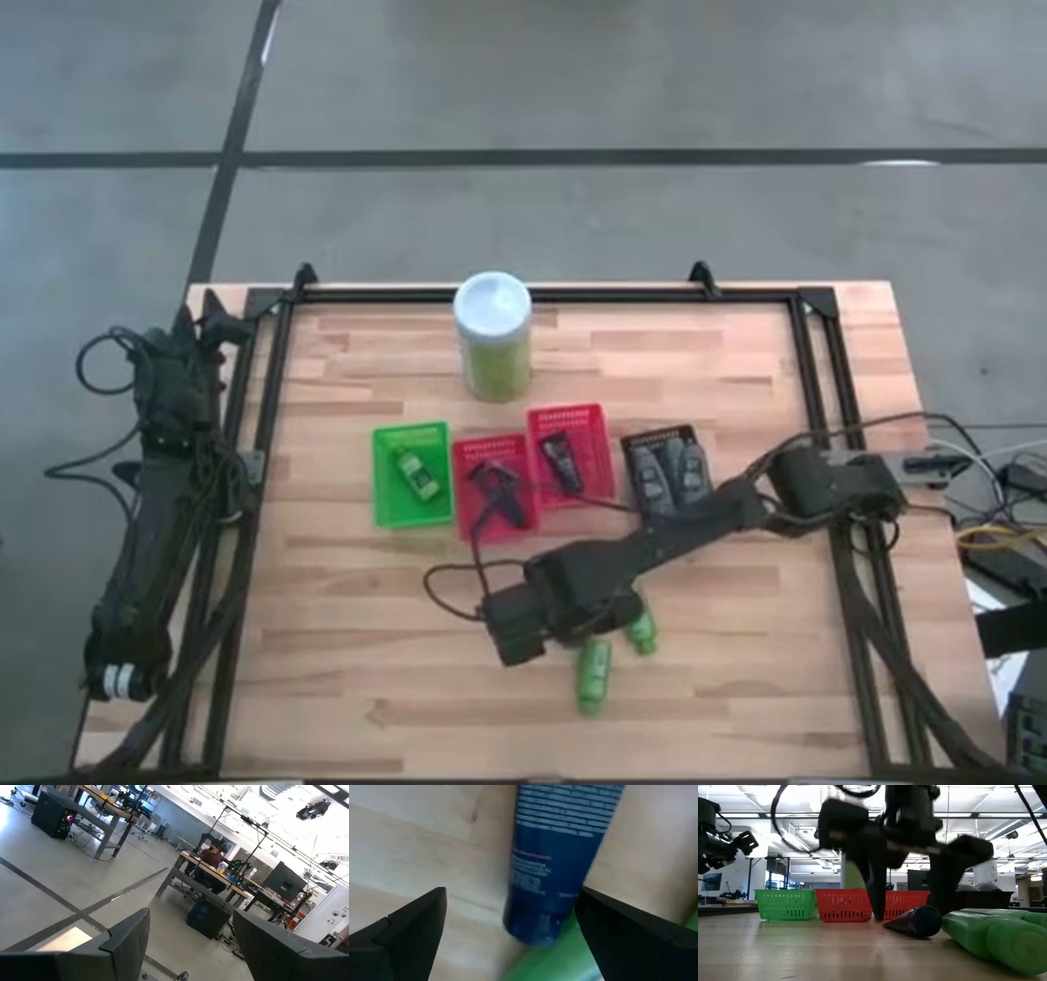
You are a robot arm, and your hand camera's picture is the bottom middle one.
> How far across, left or right, is the dark flat tube seen at (566, 824) from the jaws?
1.6 centimetres to the right
> quick one: wrist camera frame, up or down for the fingers to point at the dark flat tube seen at (566, 824)
A) up
B) down
A
